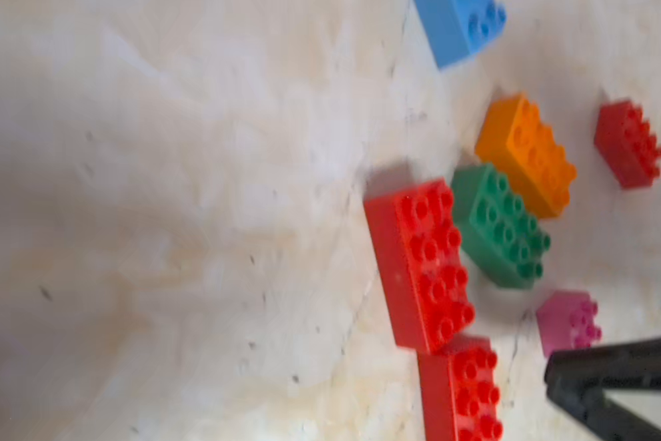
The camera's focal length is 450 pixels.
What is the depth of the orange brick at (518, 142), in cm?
24.2
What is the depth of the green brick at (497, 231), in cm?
22.0
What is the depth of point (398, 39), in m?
0.199
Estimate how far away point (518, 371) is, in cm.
26.3
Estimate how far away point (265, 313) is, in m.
0.159
